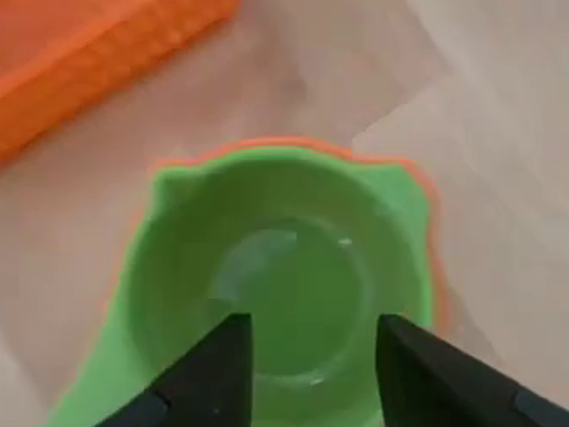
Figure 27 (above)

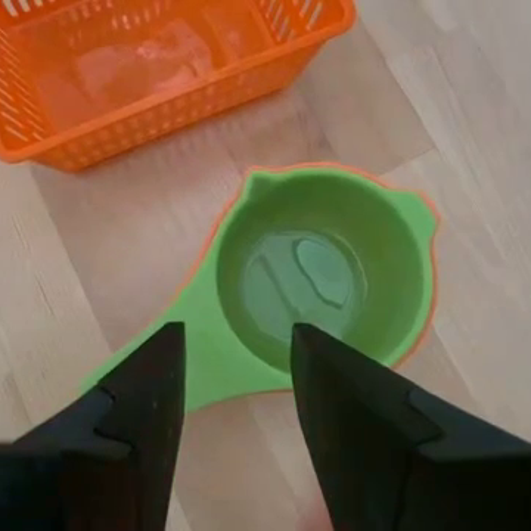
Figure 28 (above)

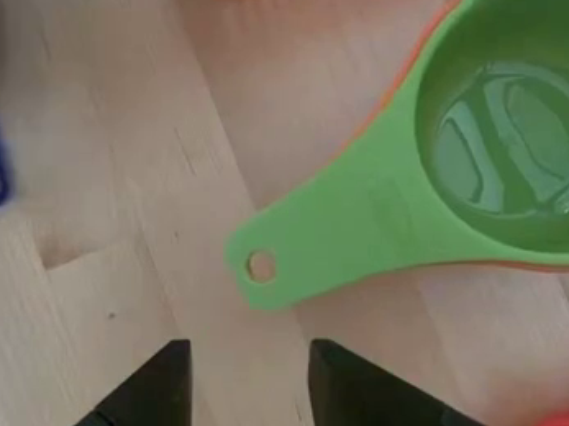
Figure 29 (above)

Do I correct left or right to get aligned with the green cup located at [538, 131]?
right
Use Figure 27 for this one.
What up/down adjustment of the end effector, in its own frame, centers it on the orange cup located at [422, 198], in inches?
up 0.7
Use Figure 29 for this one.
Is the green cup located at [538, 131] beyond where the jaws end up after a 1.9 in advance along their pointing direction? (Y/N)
Y
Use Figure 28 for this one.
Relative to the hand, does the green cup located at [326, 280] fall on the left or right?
right
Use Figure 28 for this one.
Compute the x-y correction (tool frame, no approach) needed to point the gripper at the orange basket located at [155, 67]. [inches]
left 1.3; up 2.5
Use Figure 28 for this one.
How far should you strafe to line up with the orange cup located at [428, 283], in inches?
right 2.8
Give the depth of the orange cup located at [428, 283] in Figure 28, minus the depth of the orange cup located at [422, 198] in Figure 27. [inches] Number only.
1.1
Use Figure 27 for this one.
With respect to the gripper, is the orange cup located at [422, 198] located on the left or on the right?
right
